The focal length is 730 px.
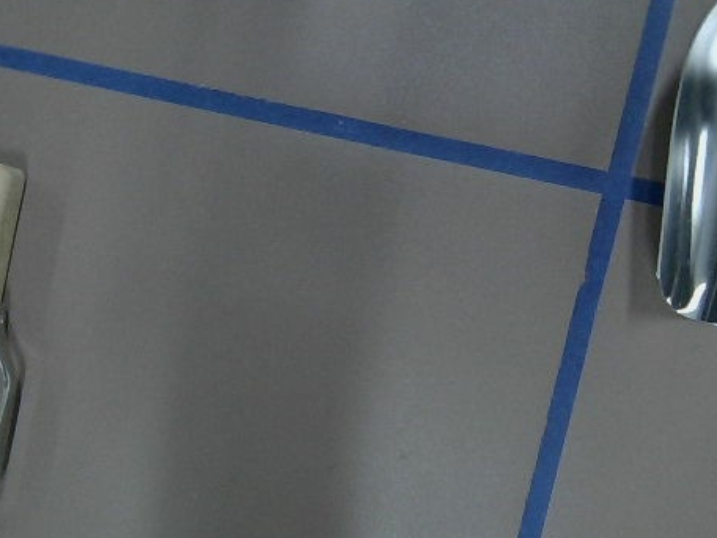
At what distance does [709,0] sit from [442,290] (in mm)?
166

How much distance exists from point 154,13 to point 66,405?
18.4 centimetres

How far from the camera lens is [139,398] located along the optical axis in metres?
0.332

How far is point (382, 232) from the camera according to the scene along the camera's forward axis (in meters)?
0.325

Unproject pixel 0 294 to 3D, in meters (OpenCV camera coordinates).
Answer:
(-0.165, 0.012, 0.333)

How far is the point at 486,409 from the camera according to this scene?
322 mm

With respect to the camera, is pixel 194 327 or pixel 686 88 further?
pixel 194 327

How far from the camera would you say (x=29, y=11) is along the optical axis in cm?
33.6

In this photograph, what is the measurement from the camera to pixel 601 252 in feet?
1.044

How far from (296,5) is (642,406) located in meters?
0.233

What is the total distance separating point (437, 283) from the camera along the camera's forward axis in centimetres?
32.3

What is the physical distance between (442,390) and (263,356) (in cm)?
8.2

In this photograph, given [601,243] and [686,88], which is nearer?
[686,88]

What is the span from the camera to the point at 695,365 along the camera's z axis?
315 millimetres

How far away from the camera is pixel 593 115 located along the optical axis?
0.319m

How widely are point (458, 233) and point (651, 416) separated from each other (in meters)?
0.116

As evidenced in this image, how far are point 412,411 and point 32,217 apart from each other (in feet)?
0.644

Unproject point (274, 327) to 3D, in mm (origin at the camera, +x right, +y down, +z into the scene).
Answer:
(-38, 27, 328)

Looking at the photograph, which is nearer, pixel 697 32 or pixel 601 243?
pixel 697 32

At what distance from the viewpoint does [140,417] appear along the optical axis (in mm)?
332

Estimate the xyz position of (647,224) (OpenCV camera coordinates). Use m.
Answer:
(0.124, -0.019, 0.317)
